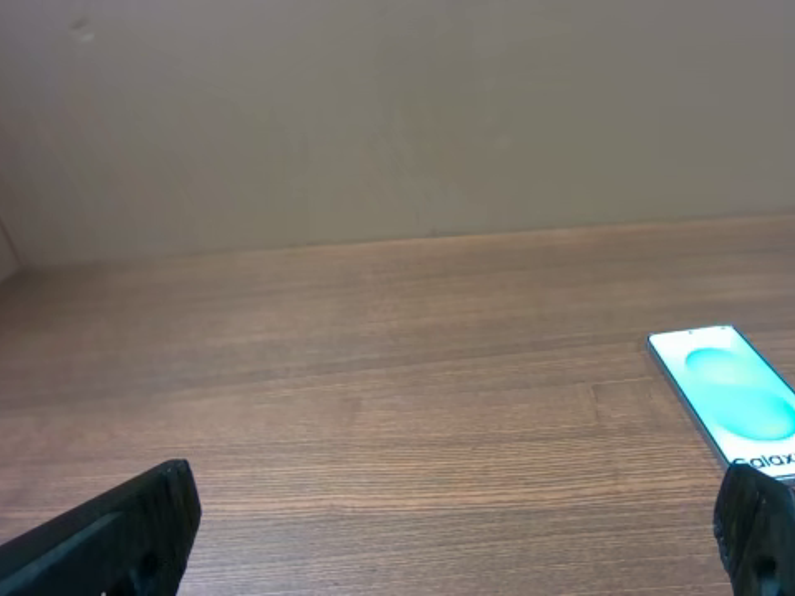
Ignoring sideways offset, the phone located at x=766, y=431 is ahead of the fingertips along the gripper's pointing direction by 7.1 in.
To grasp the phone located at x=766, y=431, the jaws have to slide right.
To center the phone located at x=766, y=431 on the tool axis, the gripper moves 7.1 in to the right and 5.4 in down.
